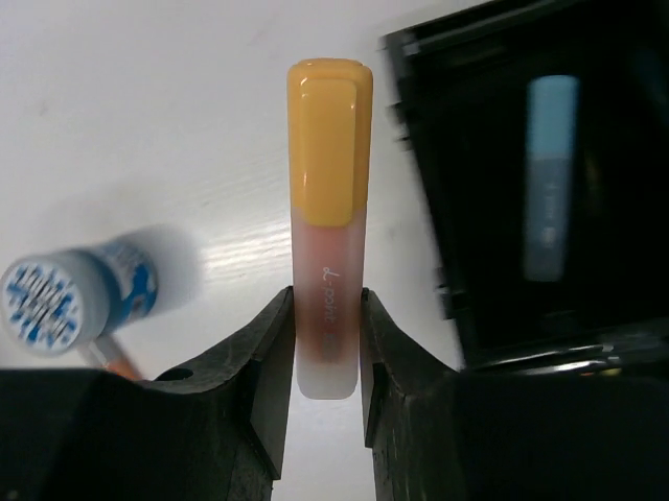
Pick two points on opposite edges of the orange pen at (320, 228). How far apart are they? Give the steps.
True size ≈ 2.2 cm
Endpoints: (292, 228), (365, 228)
Size in the image = 365 - 292 = 73 px
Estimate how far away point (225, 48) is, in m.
0.276
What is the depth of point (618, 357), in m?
0.183
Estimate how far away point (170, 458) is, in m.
0.050
